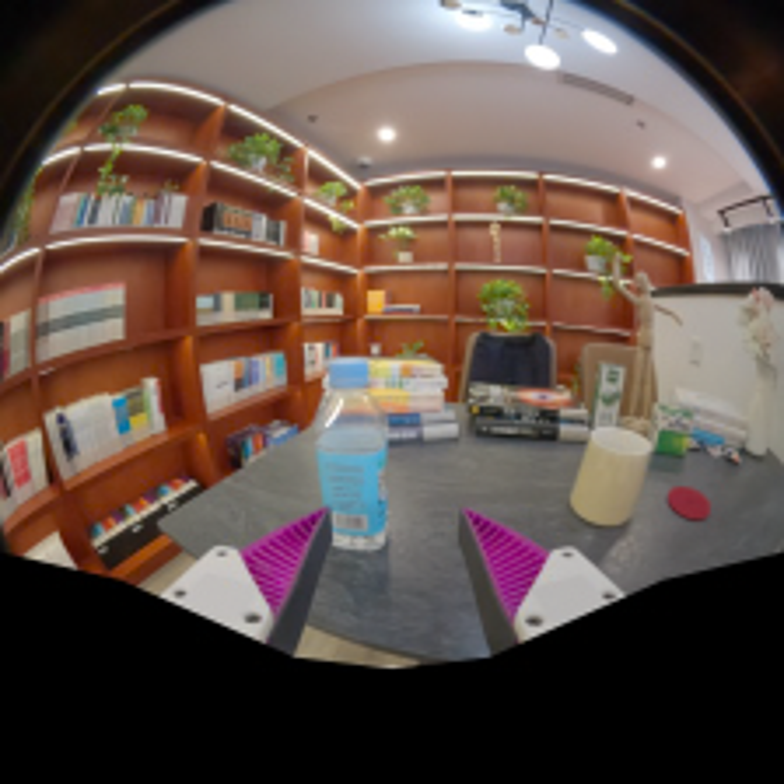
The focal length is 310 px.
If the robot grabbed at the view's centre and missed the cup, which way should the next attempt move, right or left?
right
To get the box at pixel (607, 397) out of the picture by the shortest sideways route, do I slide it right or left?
right
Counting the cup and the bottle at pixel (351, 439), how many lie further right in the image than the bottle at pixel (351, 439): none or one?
one
